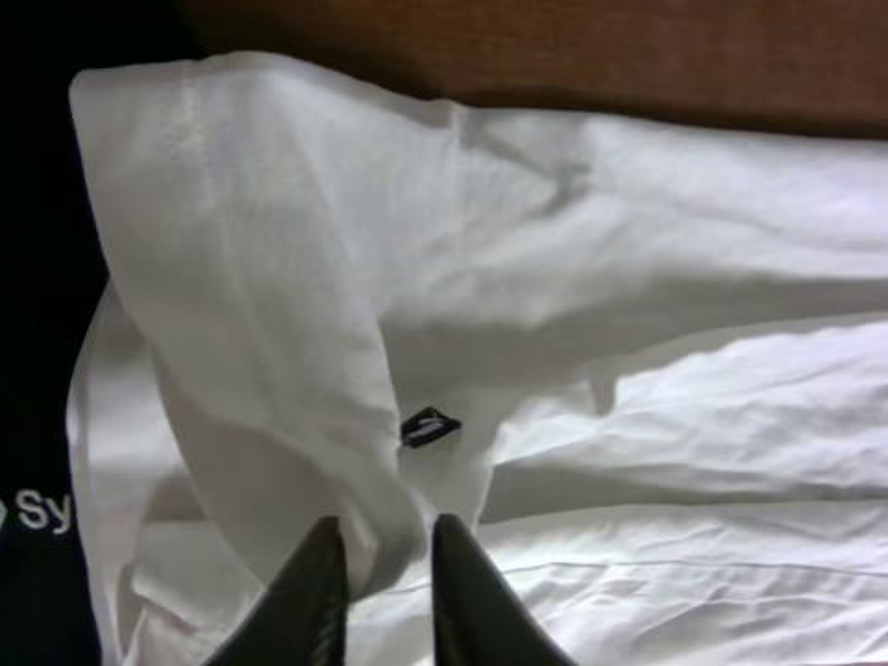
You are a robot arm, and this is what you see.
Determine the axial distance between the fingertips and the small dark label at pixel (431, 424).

About 0.089 metres.

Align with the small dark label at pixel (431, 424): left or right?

For the small dark label at pixel (431, 424), it's right.

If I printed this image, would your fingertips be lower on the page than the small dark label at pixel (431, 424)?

Yes.

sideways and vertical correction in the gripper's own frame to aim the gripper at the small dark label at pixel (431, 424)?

The in-plane displacement from the gripper axis to the small dark label at pixel (431, 424) amounts to 0.013 metres right and 0.038 metres down.

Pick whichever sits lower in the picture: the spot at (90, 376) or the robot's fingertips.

The robot's fingertips are lower in the picture.

